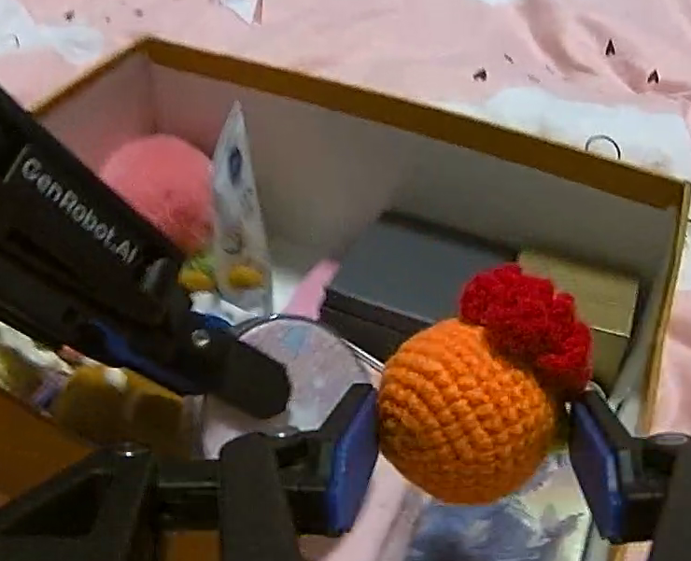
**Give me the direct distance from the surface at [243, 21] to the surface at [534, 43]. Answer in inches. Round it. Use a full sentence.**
The 3D distance between the surface at [243, 21] and the surface at [534, 43] comes to 11 inches.

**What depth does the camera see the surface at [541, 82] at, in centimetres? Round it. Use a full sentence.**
The surface at [541, 82] lies at roughly 49 centimetres from the camera.

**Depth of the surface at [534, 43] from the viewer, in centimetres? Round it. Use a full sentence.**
The surface at [534, 43] appears at a camera distance of 61 centimetres.

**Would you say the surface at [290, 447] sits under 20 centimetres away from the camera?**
yes

